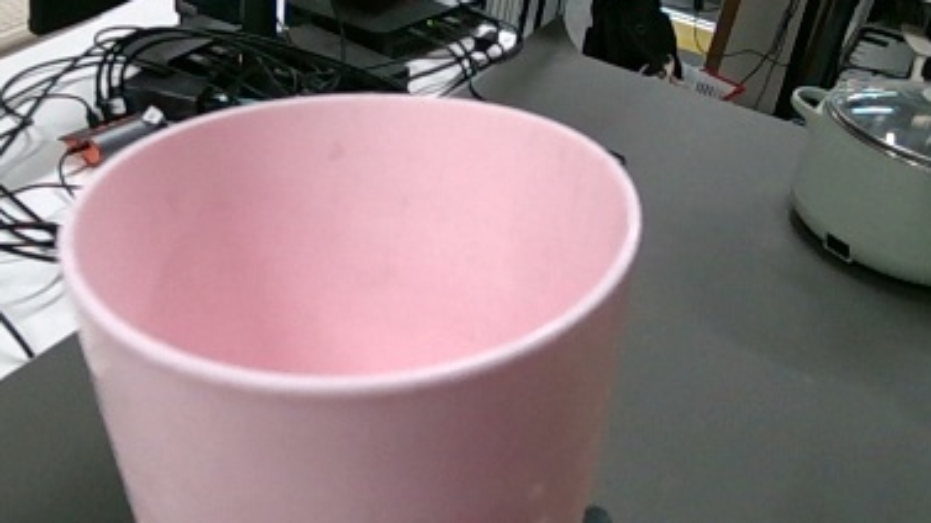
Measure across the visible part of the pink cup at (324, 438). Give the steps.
True size ≈ 5.6 cm
Opposite edges: (100, 399), (589, 485)
Size in the image = sqrt((589 - 100)^2 + (485 - 399)^2) = 497 px
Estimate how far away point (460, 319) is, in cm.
15.1
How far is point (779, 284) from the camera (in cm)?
93.6
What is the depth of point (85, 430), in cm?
65.7
